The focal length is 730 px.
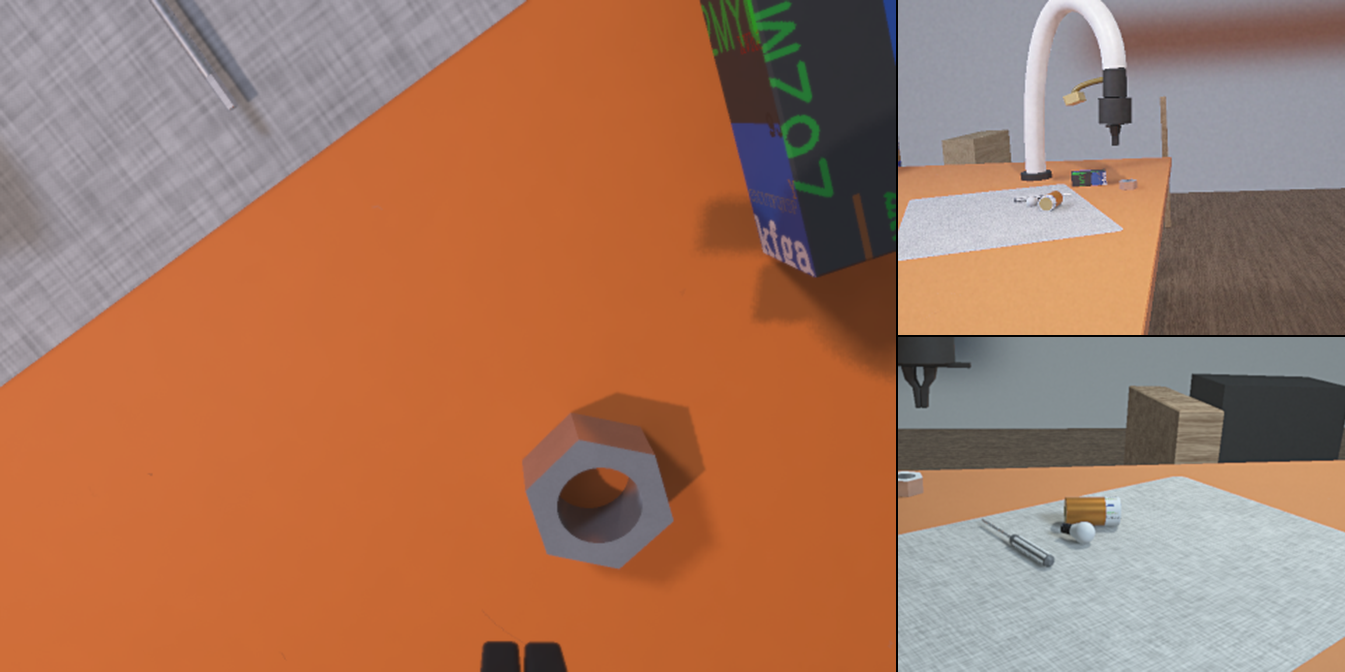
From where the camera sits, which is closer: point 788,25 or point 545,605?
point 788,25

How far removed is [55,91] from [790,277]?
21.7 cm

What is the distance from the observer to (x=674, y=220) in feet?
0.683

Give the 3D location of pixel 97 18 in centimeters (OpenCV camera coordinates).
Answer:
(-9.6, -8.7, 20.0)

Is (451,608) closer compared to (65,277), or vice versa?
(65,277)

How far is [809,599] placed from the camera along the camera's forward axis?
0.242 metres

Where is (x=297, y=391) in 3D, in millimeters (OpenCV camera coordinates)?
(-47, 17, 229)

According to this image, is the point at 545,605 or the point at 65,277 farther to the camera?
the point at 545,605

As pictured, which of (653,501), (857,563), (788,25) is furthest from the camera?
(857,563)

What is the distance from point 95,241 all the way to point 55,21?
61 millimetres

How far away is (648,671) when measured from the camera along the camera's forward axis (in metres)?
0.253

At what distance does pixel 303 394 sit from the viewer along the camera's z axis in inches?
9.02

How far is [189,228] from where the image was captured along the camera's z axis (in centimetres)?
21.5

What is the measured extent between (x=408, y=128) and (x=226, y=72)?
53 mm

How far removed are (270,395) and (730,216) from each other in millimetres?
148

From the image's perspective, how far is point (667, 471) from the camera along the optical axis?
0.231 metres

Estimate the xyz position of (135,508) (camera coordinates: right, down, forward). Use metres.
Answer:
(-0.105, 0.058, 0.244)

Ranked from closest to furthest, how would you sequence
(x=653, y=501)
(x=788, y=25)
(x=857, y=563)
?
(x=788, y=25) → (x=653, y=501) → (x=857, y=563)

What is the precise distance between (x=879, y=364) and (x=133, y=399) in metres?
0.231

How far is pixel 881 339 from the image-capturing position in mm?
215

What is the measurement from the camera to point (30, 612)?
25.8cm

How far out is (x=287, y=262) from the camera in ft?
0.712

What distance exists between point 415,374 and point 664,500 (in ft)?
0.271
